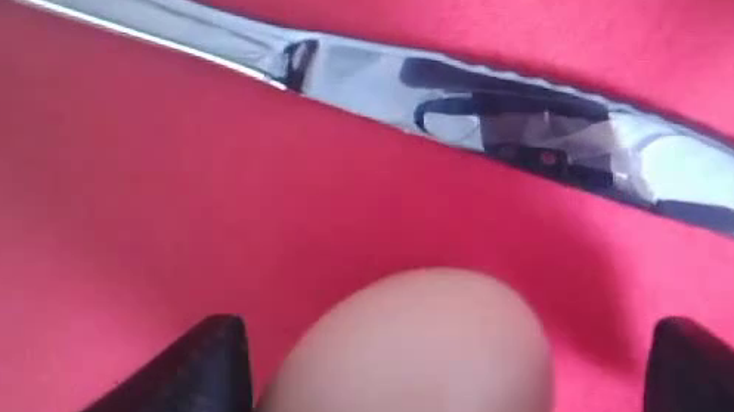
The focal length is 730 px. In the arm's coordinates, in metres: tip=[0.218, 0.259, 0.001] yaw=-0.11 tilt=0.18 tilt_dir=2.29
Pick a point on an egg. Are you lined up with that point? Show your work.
Egg: pixel (406, 408)
Spot straight below the gripper: (455, 370)
Offset right in the picture ≈ -0.004 m
Offset up in the picture ≈ 0.004 m
Picture right, in the arm's axes = (cos(yaw), sin(yaw)) = (cos(-0.11), sin(-0.11)) = (0.994, -0.110)
Picture up, in the arm's axes = (-sin(yaw), cos(yaw)) = (0.110, 0.994)
Move = offset right · picture right + offset up · picture up = -0.004 · (0.994, -0.110) + 0.004 · (0.110, 0.994) = (-0.004, 0.004) m
Goal = tip + move = (0.218, 0.259) + (-0.004, 0.004) = (0.214, 0.263) m
Distance to move = √((-0.004)² + 0.004²) = 0.006 m
Lined up (within 0.02 m)? 0.006 < 0.02, so yes
